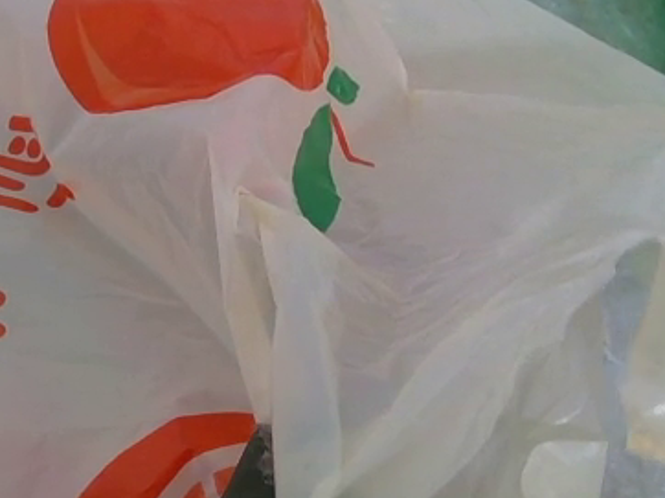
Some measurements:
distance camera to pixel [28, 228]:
22.8 cm.
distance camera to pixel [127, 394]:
22.1 cm.
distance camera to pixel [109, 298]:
22.8 cm.
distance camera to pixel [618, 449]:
32.0 cm.
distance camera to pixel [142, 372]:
22.4 cm.
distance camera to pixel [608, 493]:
31.4 cm.
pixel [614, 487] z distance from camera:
31.5 cm.
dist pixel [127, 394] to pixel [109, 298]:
3.1 cm.
